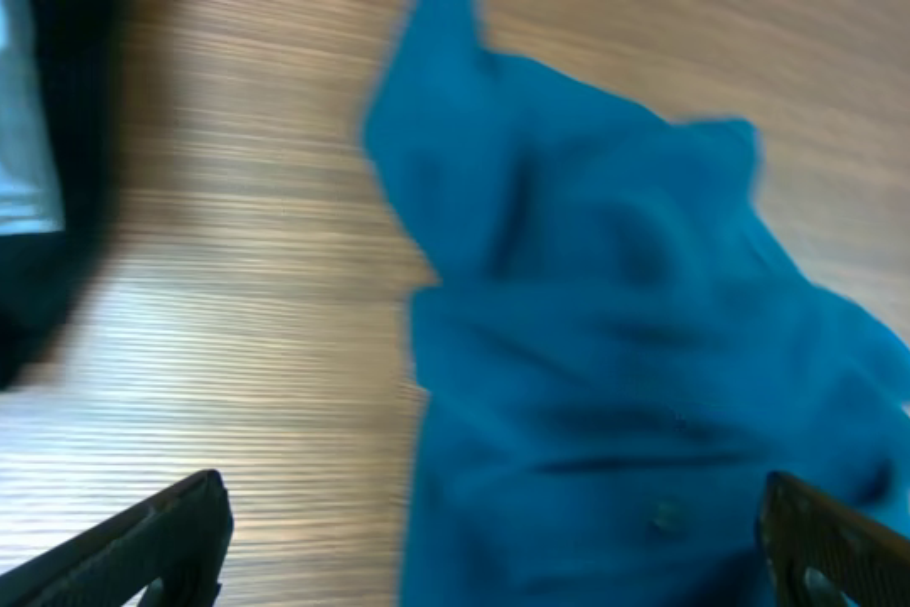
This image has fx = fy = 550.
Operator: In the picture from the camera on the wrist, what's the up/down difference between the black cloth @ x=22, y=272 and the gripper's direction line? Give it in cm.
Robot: 0.5 cm up.
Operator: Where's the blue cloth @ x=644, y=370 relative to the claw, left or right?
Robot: Right.
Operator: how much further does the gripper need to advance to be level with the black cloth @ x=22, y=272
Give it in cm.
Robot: 9.0 cm.
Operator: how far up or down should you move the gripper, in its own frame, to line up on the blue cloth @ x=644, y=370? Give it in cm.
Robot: 7.5 cm down.
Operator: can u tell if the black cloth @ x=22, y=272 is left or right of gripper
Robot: Left.
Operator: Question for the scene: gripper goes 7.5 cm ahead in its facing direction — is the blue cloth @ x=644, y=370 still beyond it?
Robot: Yes.
